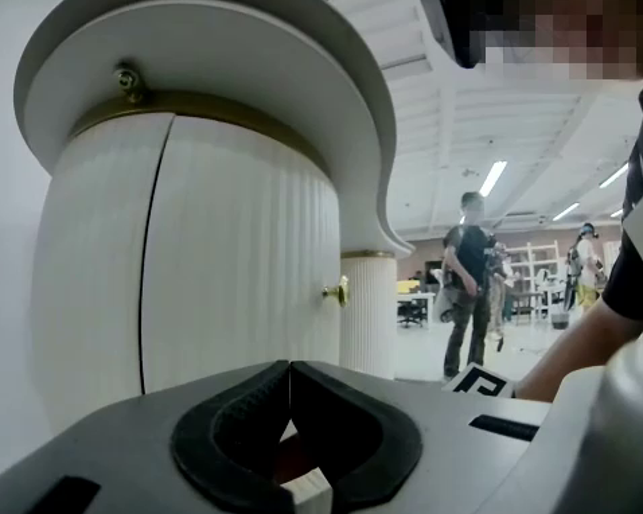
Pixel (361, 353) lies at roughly 29.6 in from the camera.
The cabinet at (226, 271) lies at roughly 4.5 in from the camera.
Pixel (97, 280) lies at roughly 2.9 in from the camera.
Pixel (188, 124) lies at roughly 4.2 in from the camera.
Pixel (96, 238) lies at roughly 2.9 in from the camera.
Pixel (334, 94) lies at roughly 5.6 in from the camera.
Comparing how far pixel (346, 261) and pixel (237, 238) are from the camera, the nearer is pixel (237, 238).
